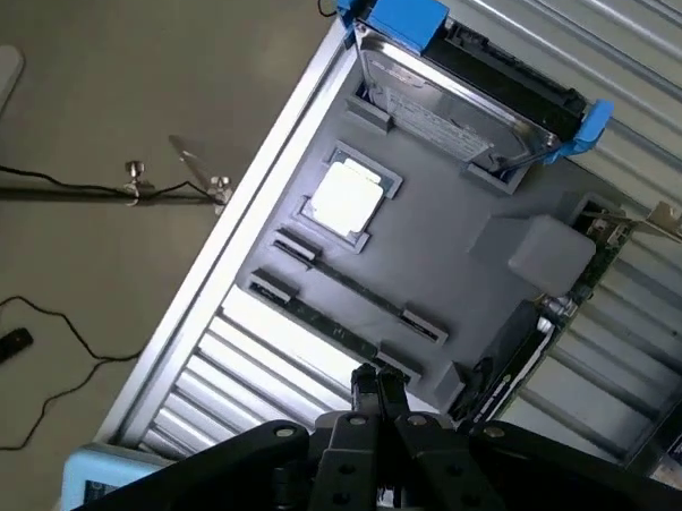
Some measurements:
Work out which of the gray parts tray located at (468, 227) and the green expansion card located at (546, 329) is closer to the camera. green expansion card
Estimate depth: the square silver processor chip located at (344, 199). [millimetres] 320
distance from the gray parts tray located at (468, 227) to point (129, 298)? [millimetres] 1156
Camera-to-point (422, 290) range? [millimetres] 332
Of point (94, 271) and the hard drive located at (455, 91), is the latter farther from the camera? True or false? False
